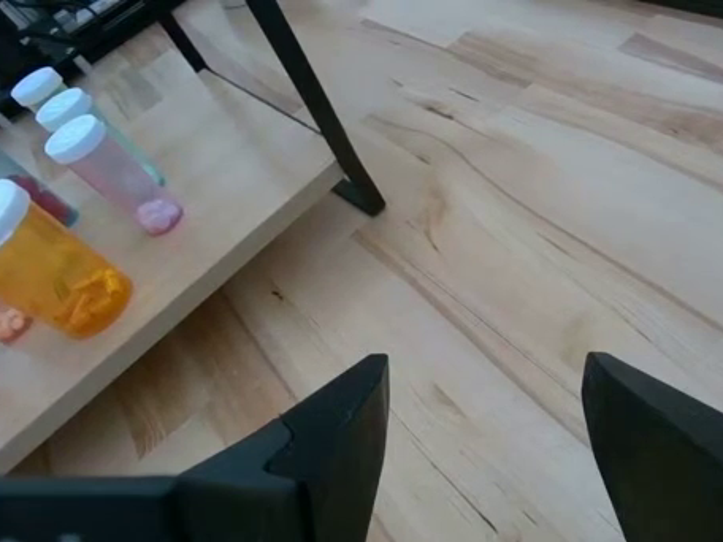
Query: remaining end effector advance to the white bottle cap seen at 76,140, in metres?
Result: About 0.148 metres, forward only.
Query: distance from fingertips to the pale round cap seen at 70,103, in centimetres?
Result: 26.9 centimetres from the fingertips.
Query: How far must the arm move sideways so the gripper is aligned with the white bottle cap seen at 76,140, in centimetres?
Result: That's 17.6 centimetres left.
